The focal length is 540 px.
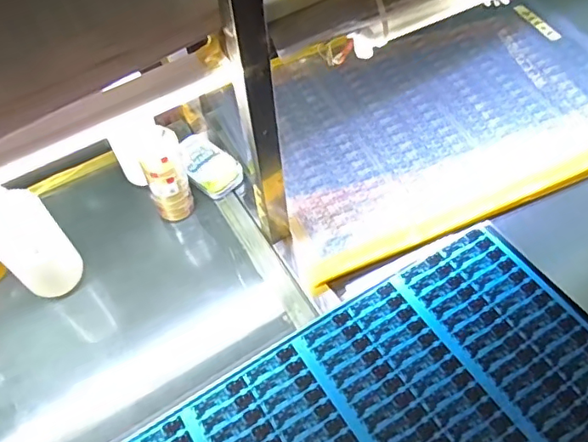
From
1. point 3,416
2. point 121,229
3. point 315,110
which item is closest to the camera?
point 3,416

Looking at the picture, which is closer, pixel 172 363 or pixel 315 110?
pixel 172 363

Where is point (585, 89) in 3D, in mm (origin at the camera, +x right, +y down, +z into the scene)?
(459, -207, 860)

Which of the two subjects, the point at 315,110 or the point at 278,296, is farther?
the point at 315,110

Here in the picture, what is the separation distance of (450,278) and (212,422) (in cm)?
33.3

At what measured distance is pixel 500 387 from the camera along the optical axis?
1.969ft

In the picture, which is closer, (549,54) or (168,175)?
(168,175)

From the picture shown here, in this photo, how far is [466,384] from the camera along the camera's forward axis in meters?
0.603

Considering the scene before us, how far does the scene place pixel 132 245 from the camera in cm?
76.2

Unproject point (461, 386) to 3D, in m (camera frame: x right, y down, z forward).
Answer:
(0.186, 0.183, 0.603)

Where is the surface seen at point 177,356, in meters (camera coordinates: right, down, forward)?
(-0.138, 0.161, 0.645)

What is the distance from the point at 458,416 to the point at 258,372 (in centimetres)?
22.3

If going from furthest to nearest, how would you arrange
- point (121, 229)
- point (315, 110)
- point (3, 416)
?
point (315, 110) > point (121, 229) > point (3, 416)

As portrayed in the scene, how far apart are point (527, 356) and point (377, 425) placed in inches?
7.56

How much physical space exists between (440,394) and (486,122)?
42.9 cm

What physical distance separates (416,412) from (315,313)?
16.2cm

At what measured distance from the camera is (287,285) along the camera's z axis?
69.1cm

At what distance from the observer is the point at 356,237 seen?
71.7 cm

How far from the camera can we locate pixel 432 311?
2.156ft

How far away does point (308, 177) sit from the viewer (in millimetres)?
781

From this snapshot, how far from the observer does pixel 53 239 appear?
2.137 ft

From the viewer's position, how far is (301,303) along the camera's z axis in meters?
0.675

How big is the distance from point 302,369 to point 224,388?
9.1 cm
